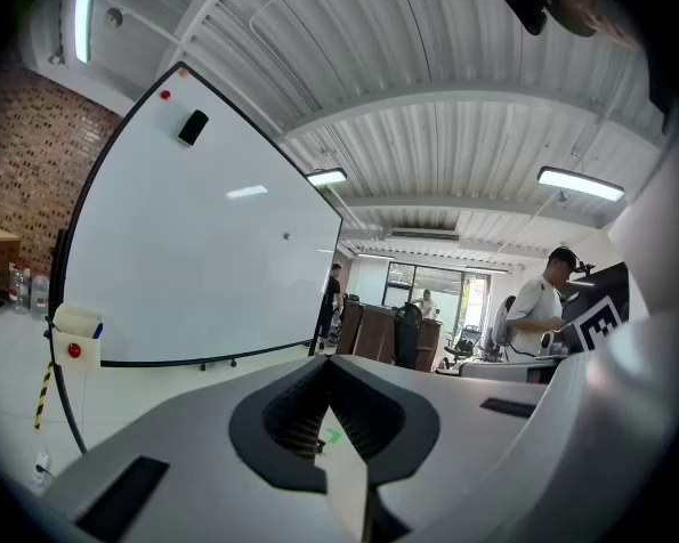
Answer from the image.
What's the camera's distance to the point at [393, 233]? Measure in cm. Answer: Roughly 378 centimeters
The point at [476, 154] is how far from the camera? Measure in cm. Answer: Roughly 152 centimeters
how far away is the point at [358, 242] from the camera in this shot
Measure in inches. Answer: Roughly 197 inches
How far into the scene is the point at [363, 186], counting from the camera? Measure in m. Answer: Roughly 2.76 meters
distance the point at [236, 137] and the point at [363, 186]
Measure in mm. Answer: Roughly 2610 millimeters
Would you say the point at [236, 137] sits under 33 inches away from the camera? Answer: Yep
